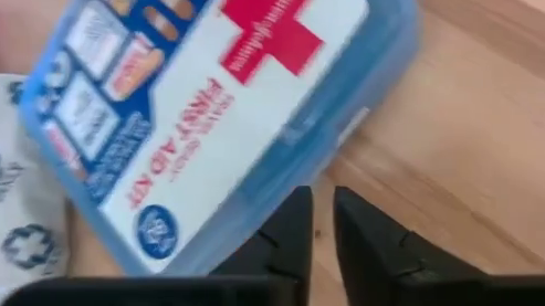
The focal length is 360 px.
Which one's further back, the spot at (295, 42) or the spot at (50, 234)?
the spot at (50, 234)
How much distance separates the camera from the spot at (449, 30)? Roughly is fine.
roughly 14 centimetres
Let me know the depth of the spot at (315, 74). Roughly is fine.
roughly 12 centimetres
Tell me how far into the scene the spot at (505, 132) sits, measured from the camera. Roughly is fine.
roughly 13 centimetres
camera to the spot at (155, 16) distance pls
Roughly is fine.
roughly 15 centimetres
Depth to the spot at (79, 25), please. Roughly is fine.
roughly 17 centimetres
Not the pixel distance, the real one: how far is the spot at (315, 74) from the spot at (50, 234)? Roughly is fine.
roughly 16 centimetres
